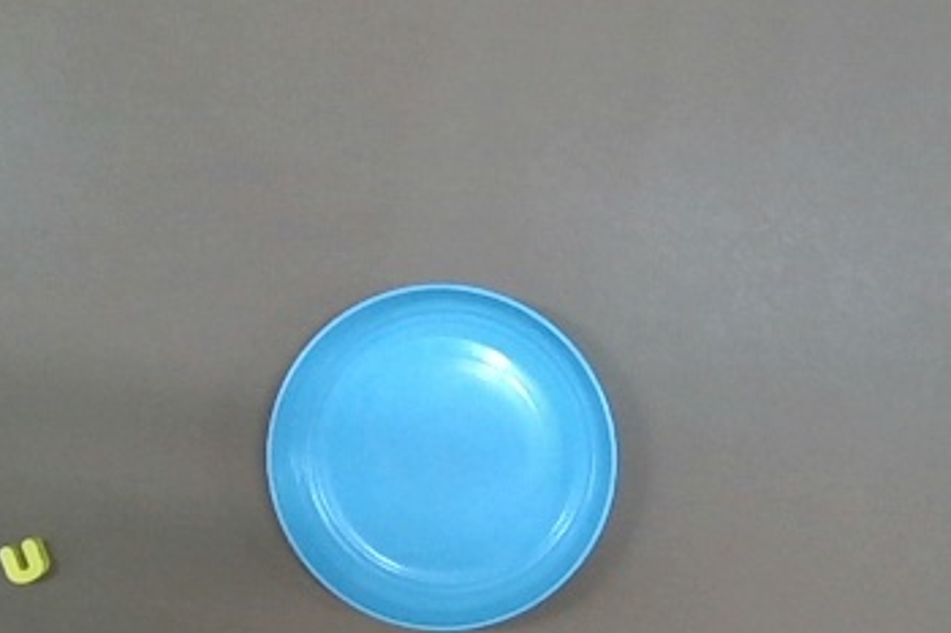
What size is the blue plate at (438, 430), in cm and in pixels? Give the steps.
Real size ≈ 19.7 cm
Opposite edges: (267, 457), (615, 457)
Apparent size = 615 - 267 = 348 px
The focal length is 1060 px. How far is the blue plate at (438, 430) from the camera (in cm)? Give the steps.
Distance = focal length · real size / apparent size = 1060 · 19.7 / 348 = 60.0 cm
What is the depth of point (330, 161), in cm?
60.8
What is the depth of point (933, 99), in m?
0.606
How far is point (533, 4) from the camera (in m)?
0.603
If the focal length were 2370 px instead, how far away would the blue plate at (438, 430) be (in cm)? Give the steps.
Distance = focal length · real size / apparent size = 2370 · 19.7 / 348 = 134.2 cm
